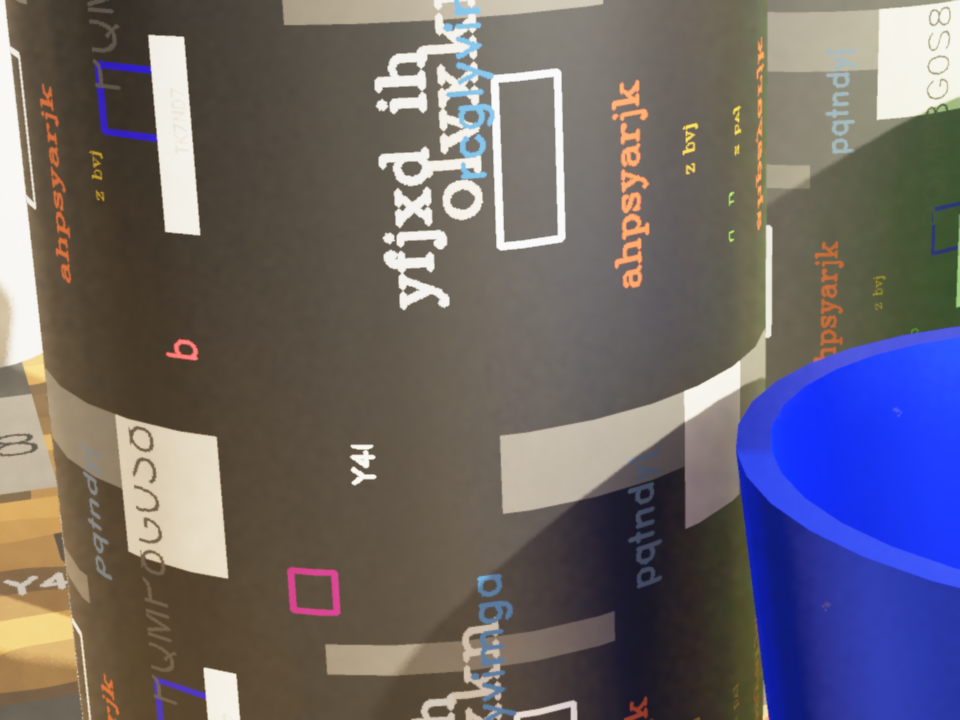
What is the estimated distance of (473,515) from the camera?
0.189 m

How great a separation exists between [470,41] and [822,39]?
0.227 metres

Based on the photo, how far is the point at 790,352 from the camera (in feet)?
1.347

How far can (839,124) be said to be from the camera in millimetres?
395

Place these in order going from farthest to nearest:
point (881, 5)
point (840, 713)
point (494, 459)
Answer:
point (881, 5), point (494, 459), point (840, 713)

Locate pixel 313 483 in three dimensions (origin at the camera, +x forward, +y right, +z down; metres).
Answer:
(0.188, -0.015, 0.011)

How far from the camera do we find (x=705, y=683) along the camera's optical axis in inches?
8.23

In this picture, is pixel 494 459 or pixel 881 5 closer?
pixel 494 459

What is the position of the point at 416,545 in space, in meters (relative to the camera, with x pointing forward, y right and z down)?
(0.189, -0.006, 0.017)

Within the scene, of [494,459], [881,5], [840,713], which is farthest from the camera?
[881,5]

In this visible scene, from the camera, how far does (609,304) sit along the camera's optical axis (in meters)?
0.188

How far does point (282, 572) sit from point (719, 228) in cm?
5.2

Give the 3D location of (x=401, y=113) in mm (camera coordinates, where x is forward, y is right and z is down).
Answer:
(177, -7, -21)

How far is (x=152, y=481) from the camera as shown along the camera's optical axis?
19.6 cm

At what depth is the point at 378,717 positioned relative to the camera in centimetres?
19.5

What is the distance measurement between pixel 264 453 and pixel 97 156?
0.031 metres

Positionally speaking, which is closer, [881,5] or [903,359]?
[903,359]

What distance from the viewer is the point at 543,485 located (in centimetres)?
19.0

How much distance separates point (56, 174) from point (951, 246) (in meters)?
0.254

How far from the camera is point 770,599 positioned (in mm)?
175

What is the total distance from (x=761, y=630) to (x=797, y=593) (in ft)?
0.048

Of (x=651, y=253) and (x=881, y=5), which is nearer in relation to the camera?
(x=651, y=253)
